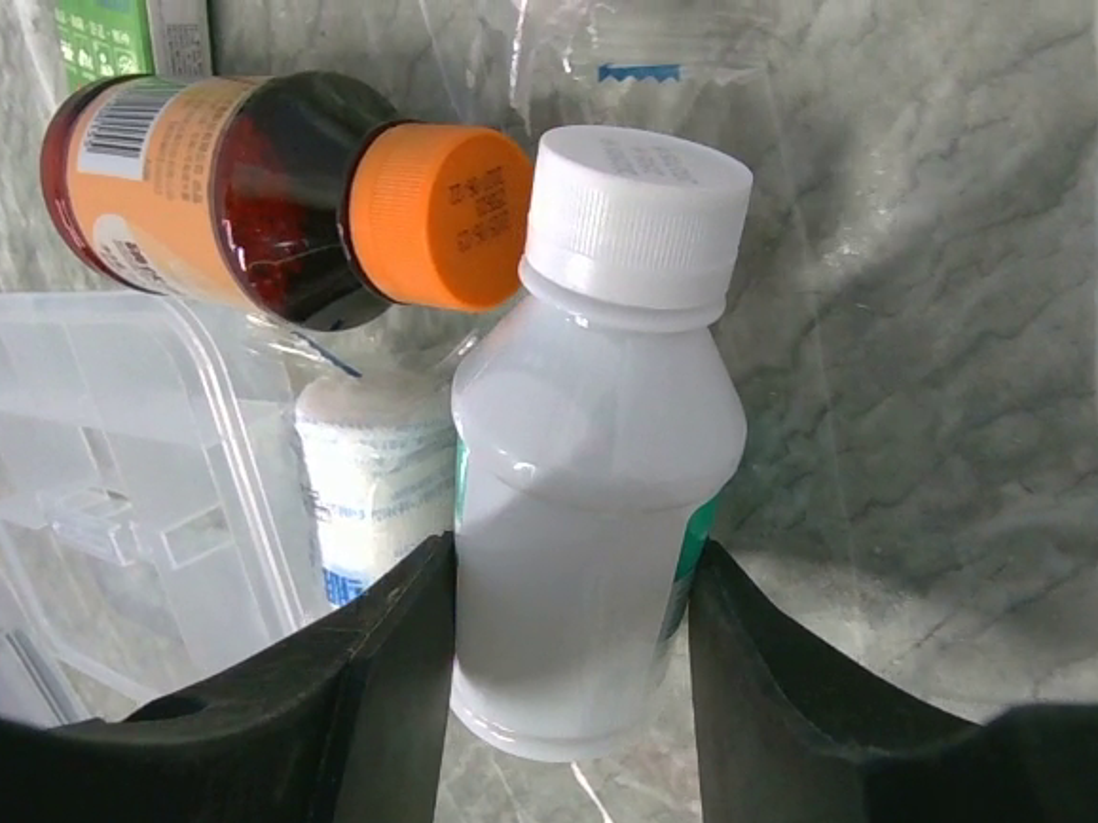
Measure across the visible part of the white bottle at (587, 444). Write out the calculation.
True span ≈ 4.0 cm
Edge pixels: (462, 441), (743, 448)
Span in the image = √((743 − 462)² + (448 − 441)²) = 281 px
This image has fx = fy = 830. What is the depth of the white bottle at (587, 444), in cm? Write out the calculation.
Distance = focal length × true span ÷ span in the image = 830 × 4.0 ÷ 281 = 11.8 cm
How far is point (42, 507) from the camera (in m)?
0.365
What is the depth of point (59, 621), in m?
0.427
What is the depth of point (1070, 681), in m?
0.128
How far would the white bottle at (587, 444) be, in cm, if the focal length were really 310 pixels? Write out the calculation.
Distance = focal length × true span ÷ span in the image = 310 × 4.0 ÷ 281 = 4.4 cm
